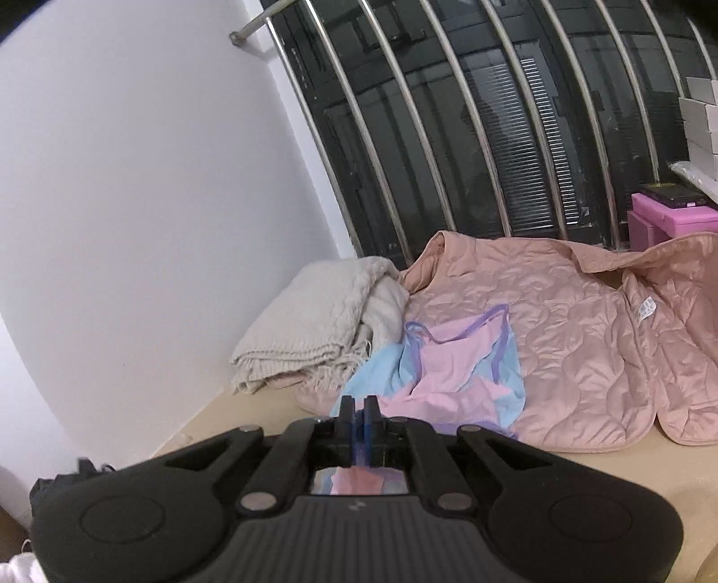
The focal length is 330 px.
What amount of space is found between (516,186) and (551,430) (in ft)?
2.00

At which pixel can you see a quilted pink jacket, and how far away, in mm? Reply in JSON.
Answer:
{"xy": [584, 350], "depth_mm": 363}

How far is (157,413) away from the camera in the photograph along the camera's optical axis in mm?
517

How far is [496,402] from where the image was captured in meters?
0.33

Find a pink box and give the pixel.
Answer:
(669,220)

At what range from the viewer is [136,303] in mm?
501

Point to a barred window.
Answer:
(494, 135)

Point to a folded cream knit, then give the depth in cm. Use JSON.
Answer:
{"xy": [314, 332], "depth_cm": 53.2}

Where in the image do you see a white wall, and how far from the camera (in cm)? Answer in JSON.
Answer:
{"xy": [135, 180], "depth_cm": 48.9}

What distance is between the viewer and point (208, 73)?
60.6 cm

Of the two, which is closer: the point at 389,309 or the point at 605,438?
the point at 605,438

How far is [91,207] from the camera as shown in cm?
41.9

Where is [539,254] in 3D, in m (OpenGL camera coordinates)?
(0.401, 0.156, -0.659)

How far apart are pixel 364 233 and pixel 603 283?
62.8 centimetres

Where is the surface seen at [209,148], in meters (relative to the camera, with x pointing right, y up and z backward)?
(-0.345, 0.402, -0.632)

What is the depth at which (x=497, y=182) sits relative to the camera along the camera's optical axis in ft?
2.09

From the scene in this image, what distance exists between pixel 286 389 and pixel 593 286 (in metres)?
0.57

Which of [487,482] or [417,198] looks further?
[417,198]

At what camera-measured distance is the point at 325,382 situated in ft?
1.65

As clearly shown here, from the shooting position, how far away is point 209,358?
63.1 centimetres

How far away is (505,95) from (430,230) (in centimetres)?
40.5

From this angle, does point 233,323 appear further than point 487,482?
Yes
